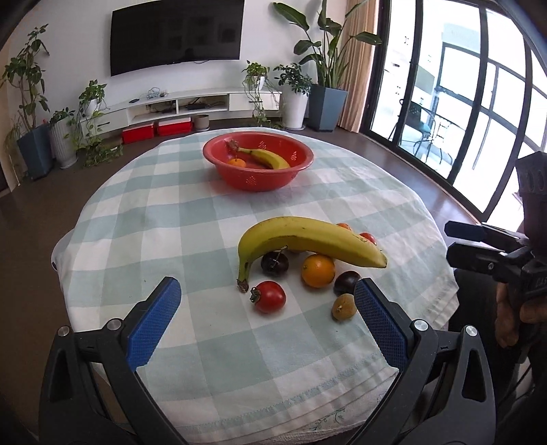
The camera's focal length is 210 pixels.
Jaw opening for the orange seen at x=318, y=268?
Around 0.037 m across.
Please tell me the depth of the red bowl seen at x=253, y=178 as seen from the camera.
Maybe 0.321 m.
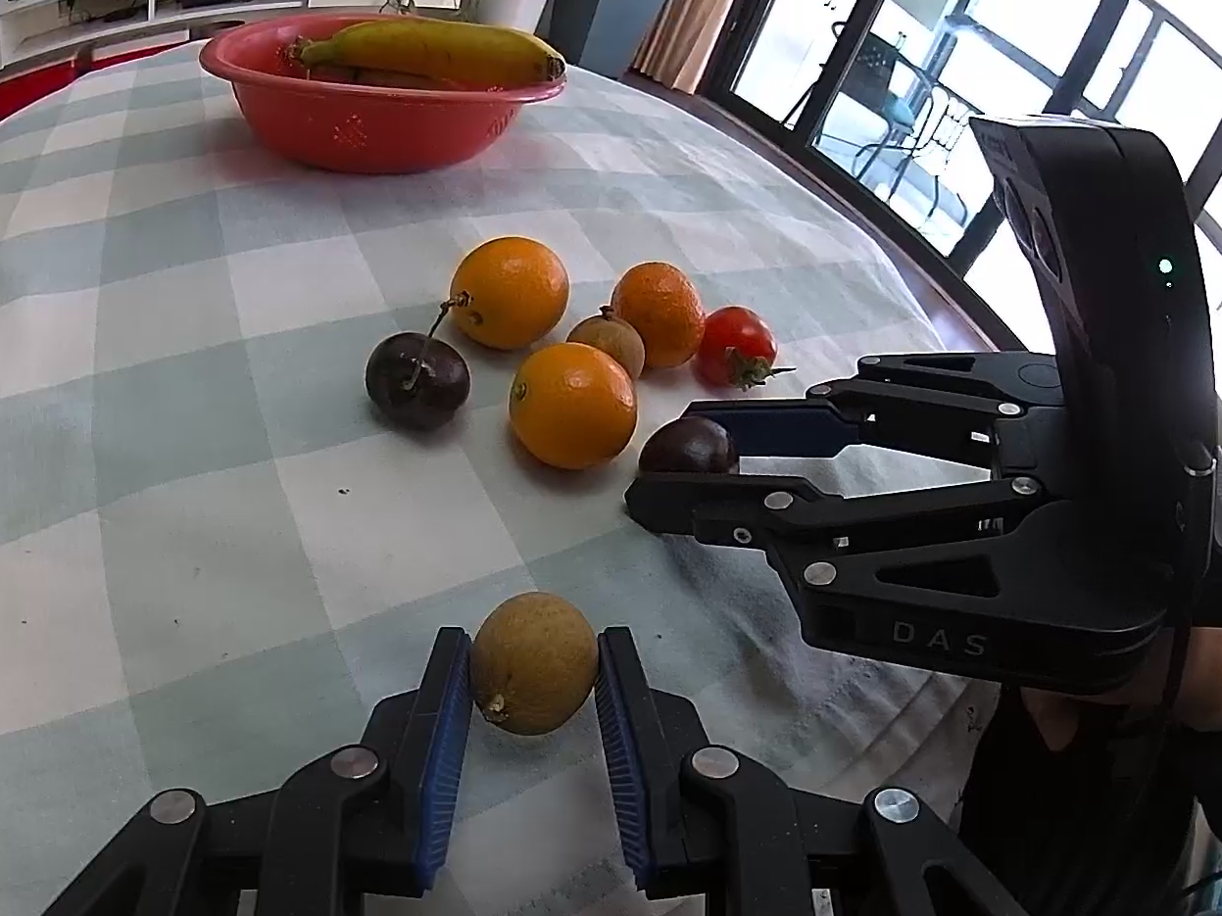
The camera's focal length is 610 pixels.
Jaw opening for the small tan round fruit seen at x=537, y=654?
Around 0.024 m across.
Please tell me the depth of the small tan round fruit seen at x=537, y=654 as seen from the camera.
Maybe 0.107 m.
